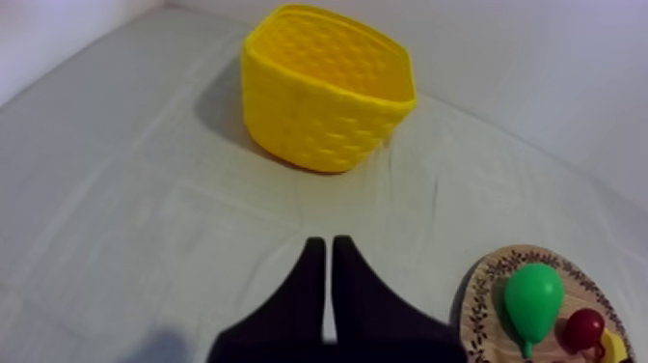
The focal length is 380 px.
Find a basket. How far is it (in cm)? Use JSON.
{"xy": [326, 91], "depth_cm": 34.0}
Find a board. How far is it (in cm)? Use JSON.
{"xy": [480, 308], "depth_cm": 34.8}
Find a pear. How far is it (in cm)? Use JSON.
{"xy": [531, 298], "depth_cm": 32.3}
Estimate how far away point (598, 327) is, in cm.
31.4
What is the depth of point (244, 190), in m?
0.38
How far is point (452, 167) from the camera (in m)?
0.53
